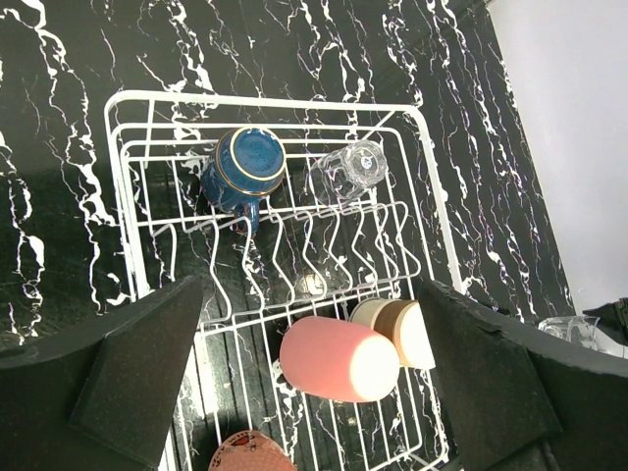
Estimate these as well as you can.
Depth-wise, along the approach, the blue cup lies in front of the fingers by 162mm.
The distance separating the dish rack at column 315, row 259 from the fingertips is 302mm.
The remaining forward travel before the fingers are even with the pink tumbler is 48mm.
